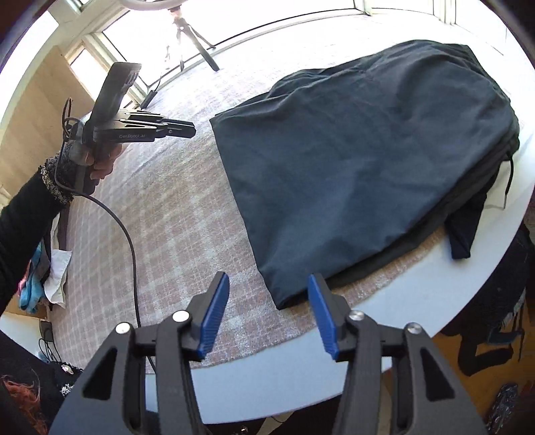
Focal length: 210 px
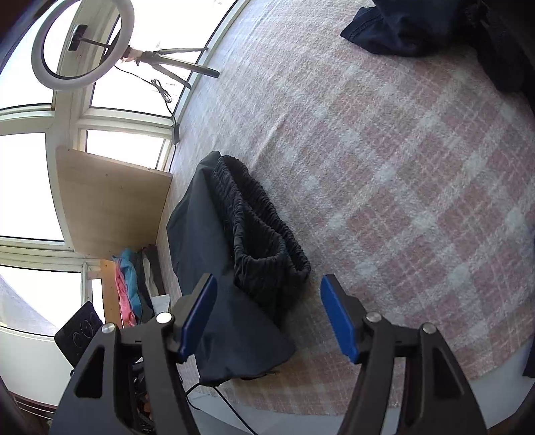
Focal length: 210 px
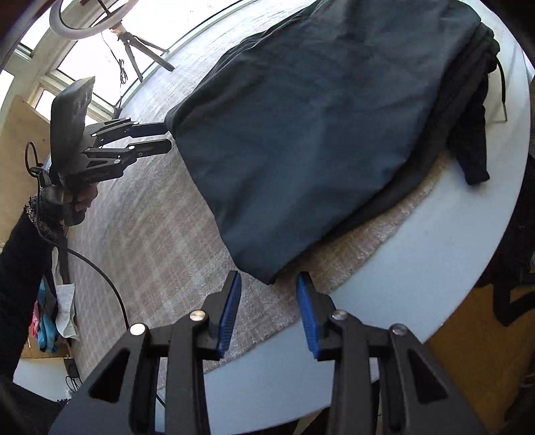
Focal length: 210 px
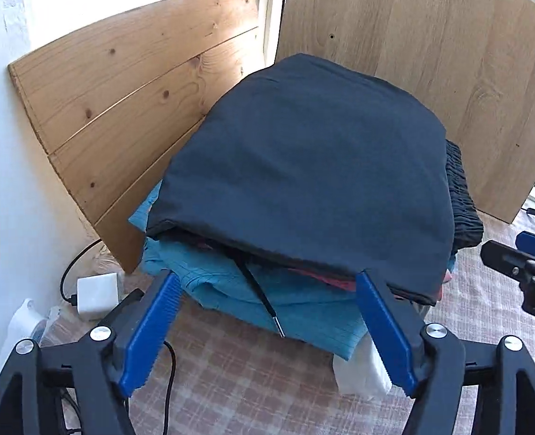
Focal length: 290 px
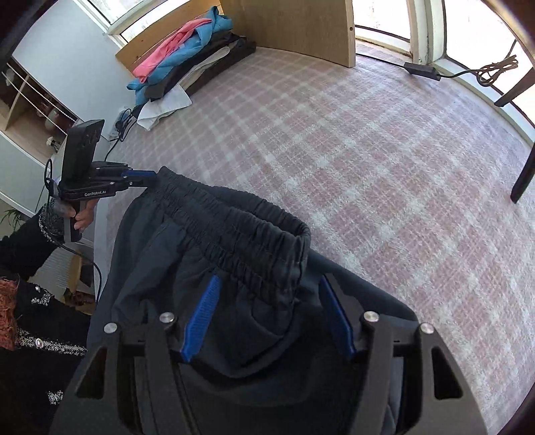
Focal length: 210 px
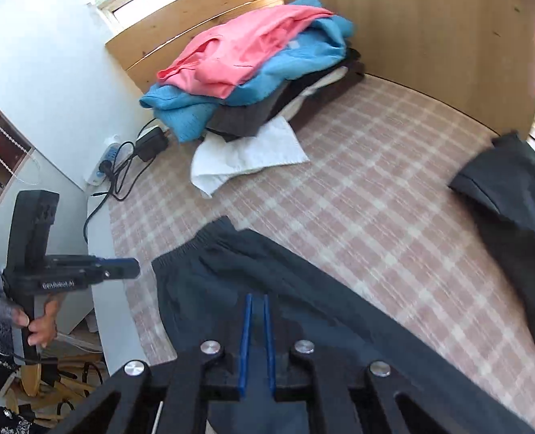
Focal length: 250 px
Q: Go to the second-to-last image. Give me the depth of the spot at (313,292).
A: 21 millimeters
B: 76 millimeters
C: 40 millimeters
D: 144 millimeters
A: D: 144 millimeters
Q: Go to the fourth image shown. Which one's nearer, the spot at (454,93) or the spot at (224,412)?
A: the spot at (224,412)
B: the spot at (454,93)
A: A: the spot at (224,412)
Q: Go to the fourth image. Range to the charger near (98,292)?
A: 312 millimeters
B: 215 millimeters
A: A: 312 millimeters
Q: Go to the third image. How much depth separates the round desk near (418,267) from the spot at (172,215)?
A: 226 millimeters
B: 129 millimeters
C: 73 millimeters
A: B: 129 millimeters
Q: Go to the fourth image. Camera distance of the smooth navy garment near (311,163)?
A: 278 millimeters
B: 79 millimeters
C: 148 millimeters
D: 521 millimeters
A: A: 278 millimeters
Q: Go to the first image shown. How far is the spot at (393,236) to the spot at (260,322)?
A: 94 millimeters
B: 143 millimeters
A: B: 143 millimeters
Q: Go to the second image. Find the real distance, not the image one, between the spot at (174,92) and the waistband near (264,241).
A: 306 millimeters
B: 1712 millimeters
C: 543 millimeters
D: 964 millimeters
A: C: 543 millimeters
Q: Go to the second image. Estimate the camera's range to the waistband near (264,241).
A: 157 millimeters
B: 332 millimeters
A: A: 157 millimeters
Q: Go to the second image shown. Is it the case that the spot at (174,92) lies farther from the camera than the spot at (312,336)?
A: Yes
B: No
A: A: Yes
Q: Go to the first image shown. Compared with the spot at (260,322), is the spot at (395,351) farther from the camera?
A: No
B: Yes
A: A: No
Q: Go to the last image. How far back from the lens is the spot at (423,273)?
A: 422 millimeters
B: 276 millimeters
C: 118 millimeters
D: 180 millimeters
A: D: 180 millimeters
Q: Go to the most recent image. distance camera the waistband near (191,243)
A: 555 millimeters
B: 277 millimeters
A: B: 277 millimeters
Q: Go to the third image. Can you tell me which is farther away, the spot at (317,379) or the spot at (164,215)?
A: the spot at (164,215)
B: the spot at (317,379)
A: A: the spot at (164,215)
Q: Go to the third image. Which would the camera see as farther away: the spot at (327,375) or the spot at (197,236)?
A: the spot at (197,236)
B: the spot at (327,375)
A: A: the spot at (197,236)
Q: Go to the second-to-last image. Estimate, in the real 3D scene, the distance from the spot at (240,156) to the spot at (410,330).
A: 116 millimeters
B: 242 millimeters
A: B: 242 millimeters
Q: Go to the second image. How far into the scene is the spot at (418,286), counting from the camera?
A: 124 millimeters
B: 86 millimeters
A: B: 86 millimeters
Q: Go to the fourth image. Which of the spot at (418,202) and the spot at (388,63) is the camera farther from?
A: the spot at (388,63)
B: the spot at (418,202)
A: A: the spot at (388,63)
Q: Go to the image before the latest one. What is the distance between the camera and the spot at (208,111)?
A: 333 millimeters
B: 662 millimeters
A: A: 333 millimeters
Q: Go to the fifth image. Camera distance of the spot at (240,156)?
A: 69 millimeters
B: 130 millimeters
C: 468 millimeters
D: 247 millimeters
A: D: 247 millimeters
